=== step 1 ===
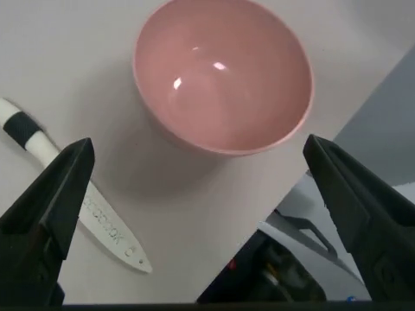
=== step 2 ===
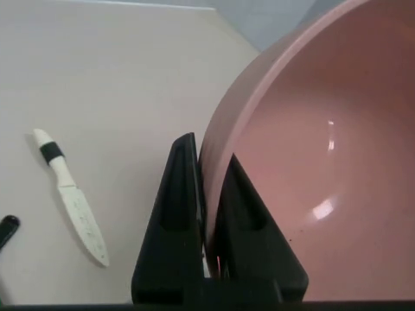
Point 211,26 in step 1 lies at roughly 27 centimeters from the camera.
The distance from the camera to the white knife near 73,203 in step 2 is 32 centimeters.
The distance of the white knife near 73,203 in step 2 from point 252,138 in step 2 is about 26 centimeters.
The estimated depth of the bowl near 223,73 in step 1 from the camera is 29 centimeters.
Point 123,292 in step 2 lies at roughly 29 centimeters from the camera.
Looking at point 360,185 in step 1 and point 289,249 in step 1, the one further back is point 289,249 in step 1.
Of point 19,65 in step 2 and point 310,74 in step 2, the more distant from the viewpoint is point 19,65 in step 2.
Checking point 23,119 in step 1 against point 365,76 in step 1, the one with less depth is point 23,119 in step 1.
